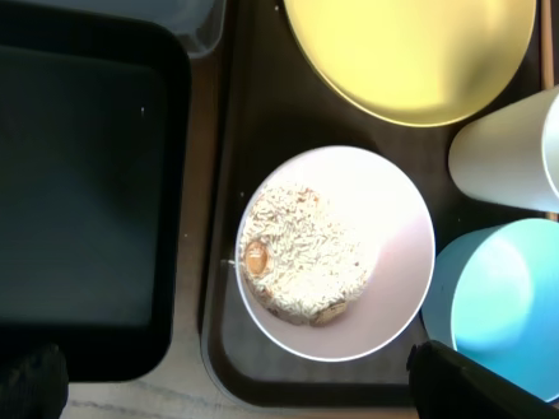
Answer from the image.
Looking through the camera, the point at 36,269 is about 22.4 cm away.
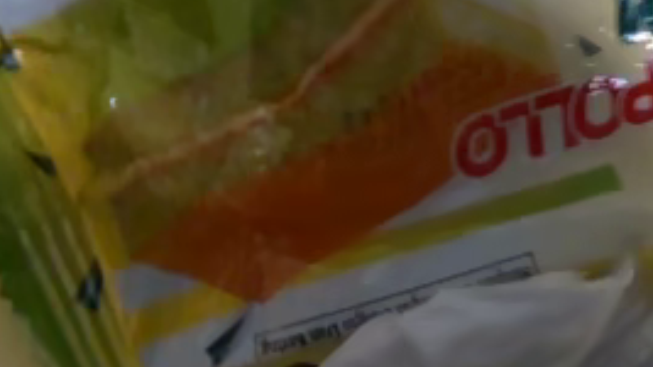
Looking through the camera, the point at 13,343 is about 10.2 cm away.
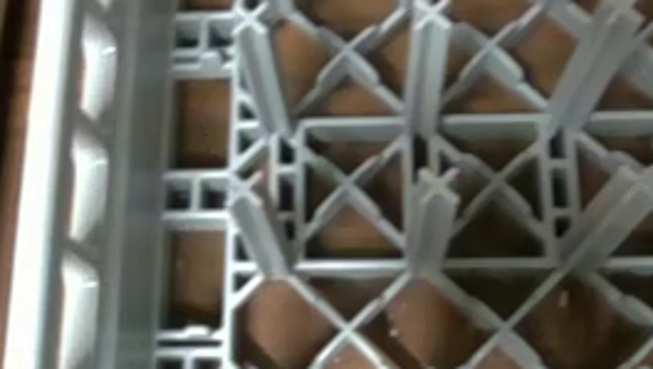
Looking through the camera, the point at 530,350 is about 27.0 cm away.
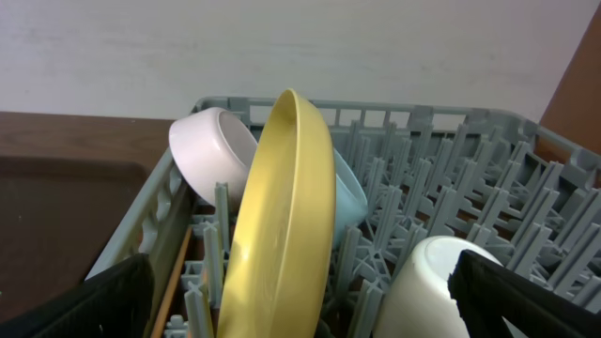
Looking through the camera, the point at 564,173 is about 38.5 cm away.
